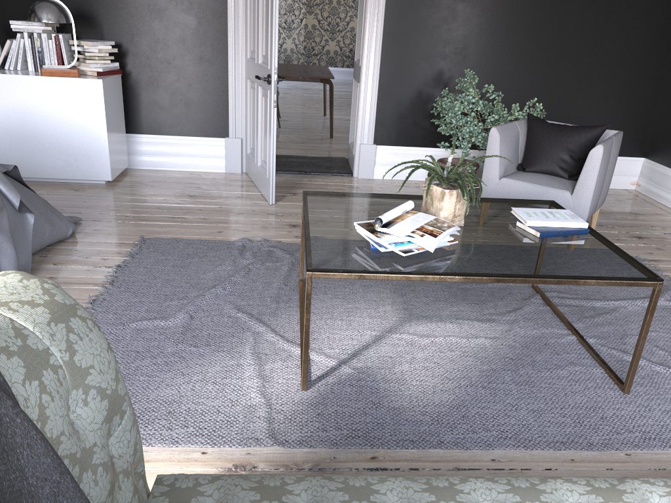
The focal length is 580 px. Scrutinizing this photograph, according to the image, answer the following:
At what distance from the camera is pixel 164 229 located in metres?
4.12

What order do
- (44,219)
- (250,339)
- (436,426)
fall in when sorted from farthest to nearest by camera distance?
(44,219), (250,339), (436,426)

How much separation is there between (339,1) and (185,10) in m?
9.27

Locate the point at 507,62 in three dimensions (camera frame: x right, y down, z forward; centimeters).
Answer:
(162, -189, 547)

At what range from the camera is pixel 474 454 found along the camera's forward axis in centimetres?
215

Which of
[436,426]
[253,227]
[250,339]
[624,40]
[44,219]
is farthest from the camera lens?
[624,40]

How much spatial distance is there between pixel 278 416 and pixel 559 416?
1152 mm

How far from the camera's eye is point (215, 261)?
3.64 m

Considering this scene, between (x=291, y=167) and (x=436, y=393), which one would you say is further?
(x=291, y=167)

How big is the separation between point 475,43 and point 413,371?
3.85 metres

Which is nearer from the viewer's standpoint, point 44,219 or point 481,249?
point 481,249

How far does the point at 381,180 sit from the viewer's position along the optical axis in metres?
5.74

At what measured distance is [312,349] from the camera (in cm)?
275

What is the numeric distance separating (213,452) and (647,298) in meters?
2.71

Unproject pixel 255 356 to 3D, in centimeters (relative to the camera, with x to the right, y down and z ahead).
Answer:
(-37, 43, 265)

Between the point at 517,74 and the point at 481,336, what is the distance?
3.49 meters

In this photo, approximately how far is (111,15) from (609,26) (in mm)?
4520

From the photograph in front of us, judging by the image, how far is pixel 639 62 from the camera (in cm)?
555

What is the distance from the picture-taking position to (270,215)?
15.0ft

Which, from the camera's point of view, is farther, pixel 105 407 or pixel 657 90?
pixel 657 90

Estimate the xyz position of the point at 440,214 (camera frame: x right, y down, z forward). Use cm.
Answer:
(49, -23, 273)

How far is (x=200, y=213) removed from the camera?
4500 millimetres

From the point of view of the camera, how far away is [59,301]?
3.75 feet
